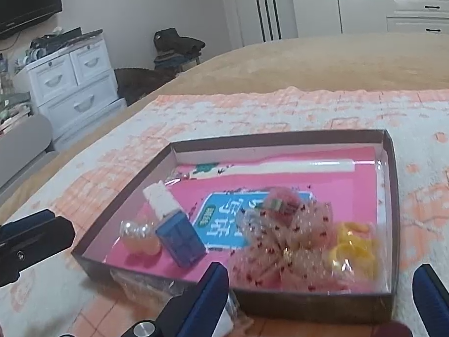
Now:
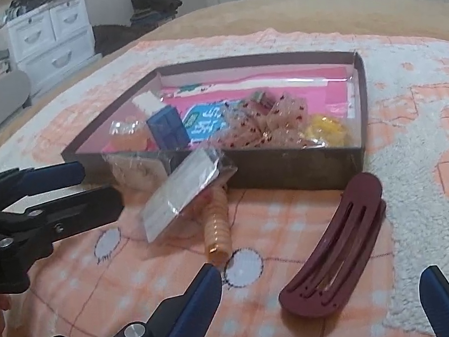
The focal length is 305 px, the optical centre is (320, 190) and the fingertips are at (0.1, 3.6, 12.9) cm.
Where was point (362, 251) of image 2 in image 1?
out of view
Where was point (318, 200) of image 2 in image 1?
out of view
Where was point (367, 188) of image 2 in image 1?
out of view
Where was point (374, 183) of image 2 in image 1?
[404, 333]
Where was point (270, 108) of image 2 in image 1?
[290, 219]
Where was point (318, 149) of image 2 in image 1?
[343, 296]
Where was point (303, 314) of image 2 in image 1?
out of view
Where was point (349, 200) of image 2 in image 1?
out of view
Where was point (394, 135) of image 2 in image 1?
[429, 243]
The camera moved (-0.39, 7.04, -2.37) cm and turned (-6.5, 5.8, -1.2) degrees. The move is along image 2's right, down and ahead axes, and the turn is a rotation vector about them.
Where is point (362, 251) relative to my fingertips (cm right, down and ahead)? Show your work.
Same point in image 1: out of view, so can't triangulate
Estimated depth ≈ 17.8 cm
Right of the camera = (x − centre x) × depth / focal length = (362 − 320) × 17.8 / 305 = 2.5 cm
Down from the camera = (y − centre y) × depth / focal length = (251 − 190) × 17.8 / 305 = 3.6 cm
Offset = (right, down, depth) − fingertips = (2.5, 3.6, 17.8) − (0.1, 3.6, 12.9) = (2.4, 0.0, 4.9) cm
Is that point where the fingertips would close? no
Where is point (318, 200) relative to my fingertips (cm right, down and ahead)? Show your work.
Same point in image 1: out of view, so can't triangulate
Estimated depth ≈ 21.9 cm
Right of the camera = (x − centre x) × depth / focal length = (318 − 320) × 21.9 / 305 = -0.1 cm
Down from the camera = (y − centre y) × depth / focal length = (200 − 190) × 21.9 / 305 = 0.7 cm
Offset = (right, down, depth) − fingertips = (-0.1, 0.7, 21.9) − (0.1, 3.6, 12.9) = (-0.2, -2.9, 9.0) cm
Is that point where the fingertips would close? no
